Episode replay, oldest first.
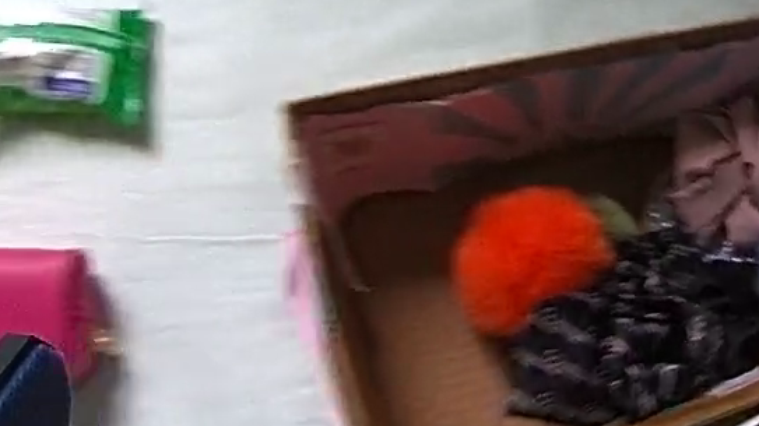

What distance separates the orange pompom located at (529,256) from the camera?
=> 36.3 centimetres
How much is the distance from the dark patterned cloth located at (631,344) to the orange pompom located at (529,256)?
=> 5.8 centimetres
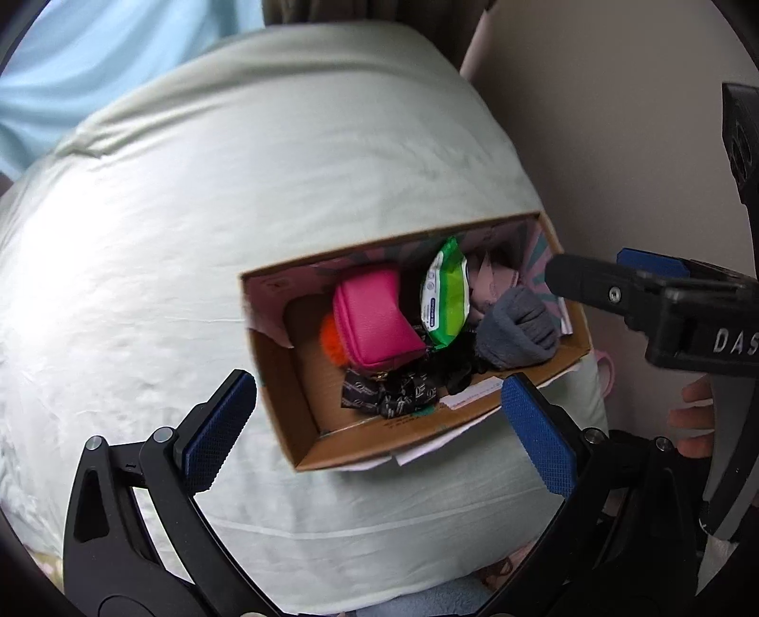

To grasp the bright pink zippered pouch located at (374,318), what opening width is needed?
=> 5.6 centimetres
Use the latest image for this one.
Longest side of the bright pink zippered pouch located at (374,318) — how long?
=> 8.7 centimetres
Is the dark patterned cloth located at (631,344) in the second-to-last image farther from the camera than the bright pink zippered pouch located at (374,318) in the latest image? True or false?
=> true
